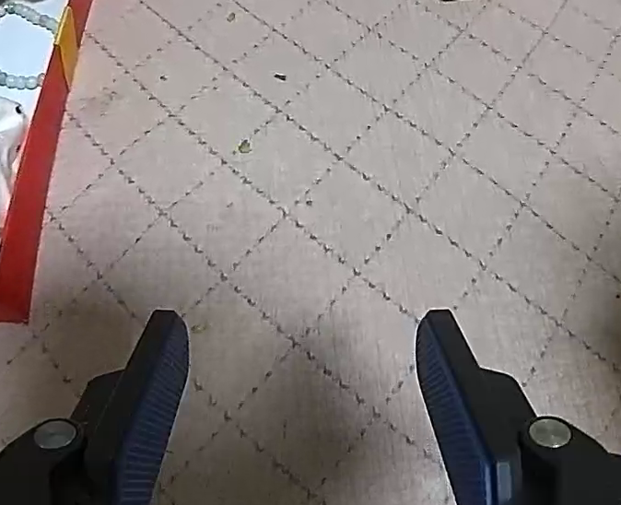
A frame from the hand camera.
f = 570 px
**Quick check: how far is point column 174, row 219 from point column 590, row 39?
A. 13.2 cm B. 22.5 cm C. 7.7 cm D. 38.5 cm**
B

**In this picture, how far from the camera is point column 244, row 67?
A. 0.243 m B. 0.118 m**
A

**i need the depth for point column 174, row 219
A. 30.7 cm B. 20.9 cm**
B

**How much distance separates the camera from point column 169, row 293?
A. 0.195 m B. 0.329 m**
A

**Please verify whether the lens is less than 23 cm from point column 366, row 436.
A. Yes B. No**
A

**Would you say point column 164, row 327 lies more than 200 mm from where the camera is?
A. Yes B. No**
B

